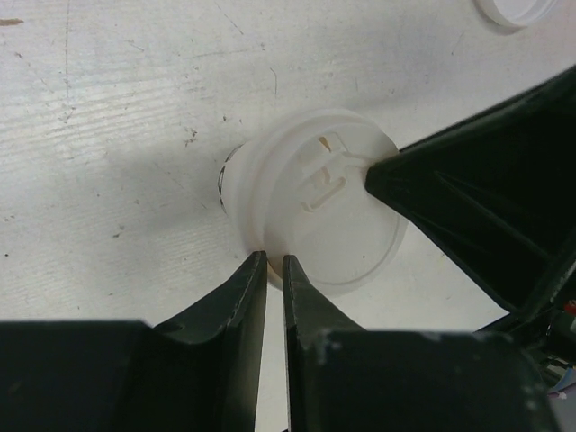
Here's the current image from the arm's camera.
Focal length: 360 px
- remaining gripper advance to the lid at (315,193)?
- Roughly 2.1cm
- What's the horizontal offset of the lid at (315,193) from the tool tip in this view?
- Right: 1.7cm
